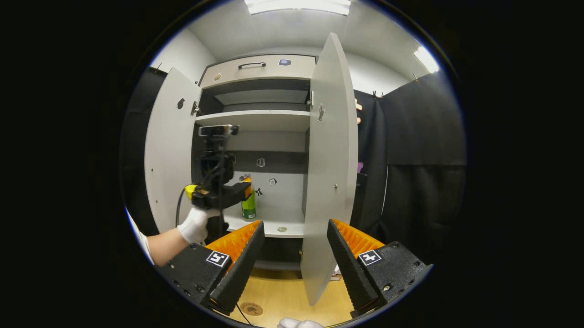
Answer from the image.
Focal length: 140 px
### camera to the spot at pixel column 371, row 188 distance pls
The depth is 980mm.

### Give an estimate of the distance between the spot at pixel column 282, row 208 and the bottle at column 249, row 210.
About 214mm apart.

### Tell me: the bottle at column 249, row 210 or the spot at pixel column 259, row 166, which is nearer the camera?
Looks like the bottle at column 249, row 210.

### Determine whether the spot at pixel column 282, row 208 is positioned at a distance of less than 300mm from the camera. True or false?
false

